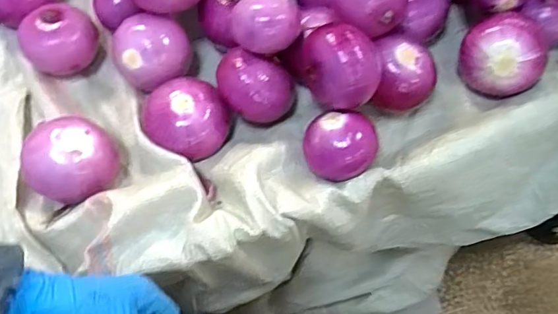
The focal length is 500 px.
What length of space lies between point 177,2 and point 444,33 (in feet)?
1.038

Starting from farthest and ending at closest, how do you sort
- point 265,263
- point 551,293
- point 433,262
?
point 551,293
point 433,262
point 265,263

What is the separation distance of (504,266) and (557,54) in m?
0.917

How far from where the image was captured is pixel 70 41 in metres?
0.572

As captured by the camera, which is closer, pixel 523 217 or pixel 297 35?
pixel 297 35

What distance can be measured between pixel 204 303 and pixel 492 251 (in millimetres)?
986

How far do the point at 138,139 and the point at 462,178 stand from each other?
13.64 inches

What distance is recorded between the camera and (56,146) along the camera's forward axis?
491mm

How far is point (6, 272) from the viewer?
0.337 metres

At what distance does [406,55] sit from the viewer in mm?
509

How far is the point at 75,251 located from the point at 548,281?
127.0 cm

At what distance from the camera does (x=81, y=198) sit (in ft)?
1.671

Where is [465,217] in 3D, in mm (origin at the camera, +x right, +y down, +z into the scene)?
(220, 71, 587)

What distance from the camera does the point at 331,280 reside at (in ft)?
2.835

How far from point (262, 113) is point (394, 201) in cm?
17.4

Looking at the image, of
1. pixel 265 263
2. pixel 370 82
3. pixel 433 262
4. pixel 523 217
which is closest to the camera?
pixel 370 82

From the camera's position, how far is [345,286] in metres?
0.874

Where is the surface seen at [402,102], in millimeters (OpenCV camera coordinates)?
(132, -58, 534)

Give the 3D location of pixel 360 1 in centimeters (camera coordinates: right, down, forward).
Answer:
(8.2, -15.6, 50.2)

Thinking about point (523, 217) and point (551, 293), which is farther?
point (551, 293)

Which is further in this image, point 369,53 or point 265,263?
point 265,263

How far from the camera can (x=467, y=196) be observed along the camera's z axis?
0.552 meters

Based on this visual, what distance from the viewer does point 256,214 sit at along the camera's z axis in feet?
1.581
